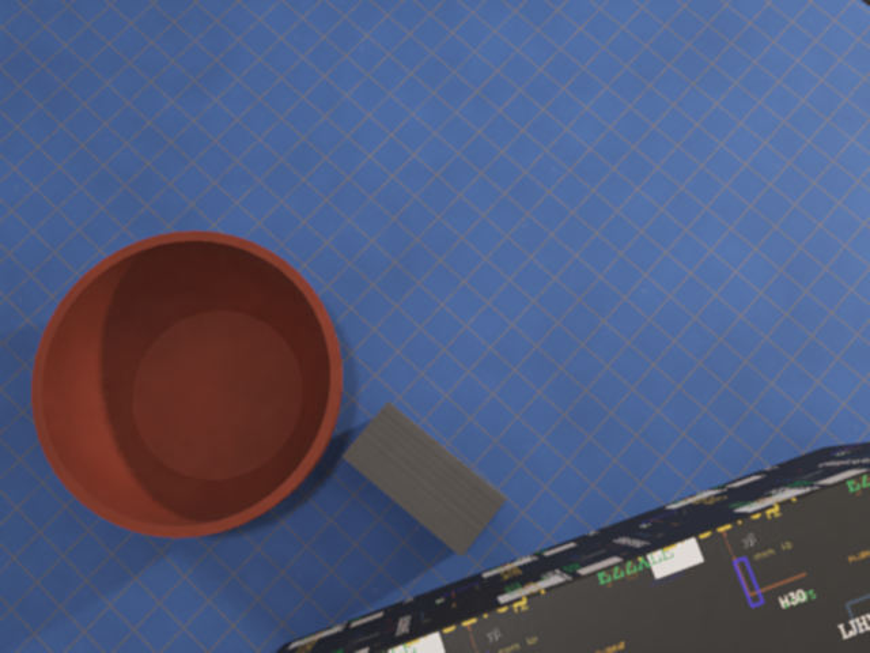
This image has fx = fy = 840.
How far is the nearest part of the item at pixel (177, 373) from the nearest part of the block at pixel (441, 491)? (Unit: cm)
0.7 cm
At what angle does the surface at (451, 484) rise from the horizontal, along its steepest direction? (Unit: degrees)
0°
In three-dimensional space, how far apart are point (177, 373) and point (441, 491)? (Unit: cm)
12.9 cm
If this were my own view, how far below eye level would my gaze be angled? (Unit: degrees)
79°
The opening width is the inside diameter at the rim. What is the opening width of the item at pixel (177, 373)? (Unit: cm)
10.9 cm
